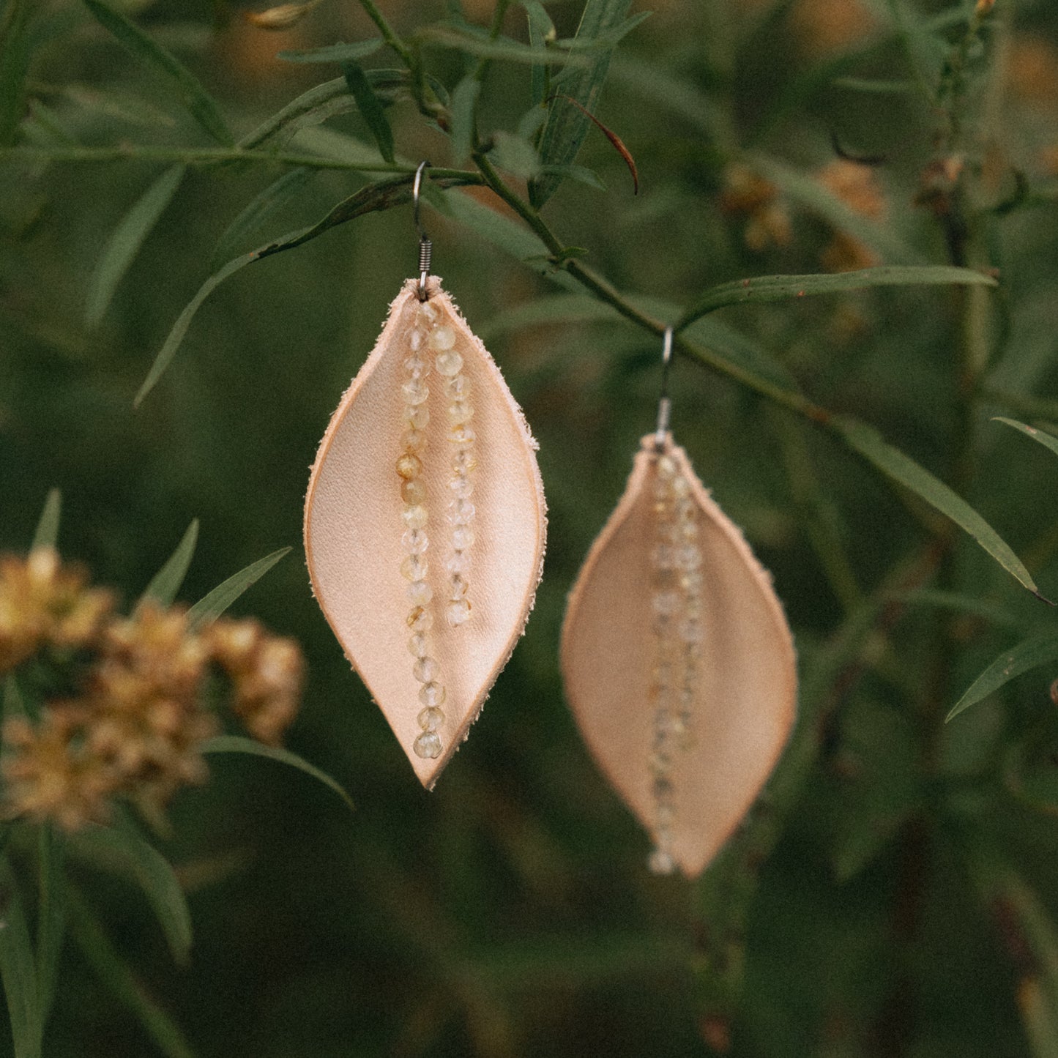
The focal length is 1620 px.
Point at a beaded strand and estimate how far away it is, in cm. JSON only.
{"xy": [419, 537], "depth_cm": 21.8}
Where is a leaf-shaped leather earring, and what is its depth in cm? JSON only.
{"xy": [427, 522], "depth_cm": 22.2}
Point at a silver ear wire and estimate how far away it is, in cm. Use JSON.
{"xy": [422, 234], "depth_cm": 21.7}
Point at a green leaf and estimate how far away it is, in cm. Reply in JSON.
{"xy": [291, 240], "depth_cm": 20.5}
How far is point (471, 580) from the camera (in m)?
0.221
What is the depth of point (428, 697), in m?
0.219
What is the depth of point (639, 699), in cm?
25.6
